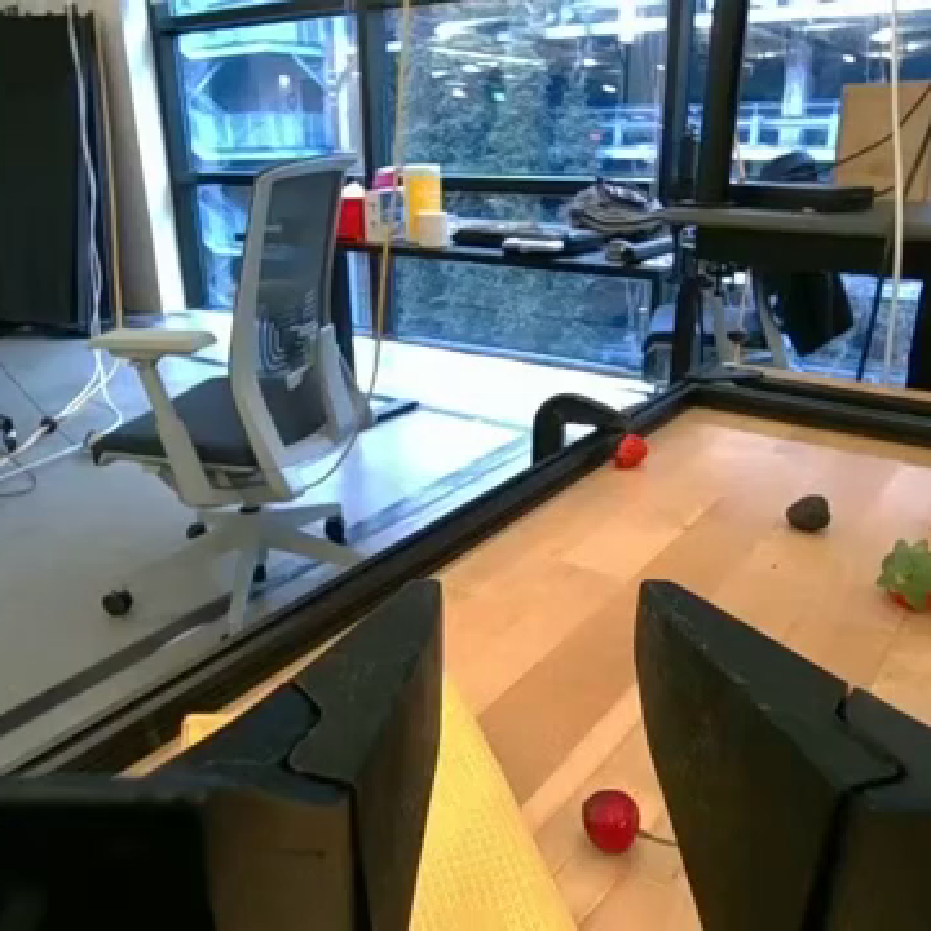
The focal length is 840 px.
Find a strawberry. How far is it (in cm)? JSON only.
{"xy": [614, 821], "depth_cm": 31.2}
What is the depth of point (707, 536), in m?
0.559
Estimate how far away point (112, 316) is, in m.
4.313
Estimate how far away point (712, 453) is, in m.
0.702
